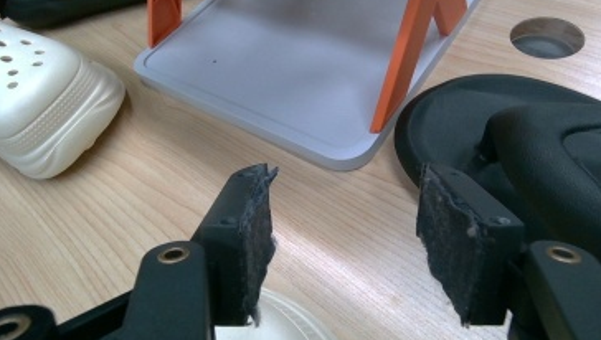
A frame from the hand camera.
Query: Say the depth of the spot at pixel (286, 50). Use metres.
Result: 0.300 m.
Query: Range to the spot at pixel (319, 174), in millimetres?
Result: 235 mm.
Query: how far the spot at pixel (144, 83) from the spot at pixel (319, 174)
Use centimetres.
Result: 19.7 cm.
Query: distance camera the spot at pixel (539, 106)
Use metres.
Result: 0.165 m.
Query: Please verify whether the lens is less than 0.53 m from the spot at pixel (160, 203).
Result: Yes.
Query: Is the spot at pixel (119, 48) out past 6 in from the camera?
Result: Yes.
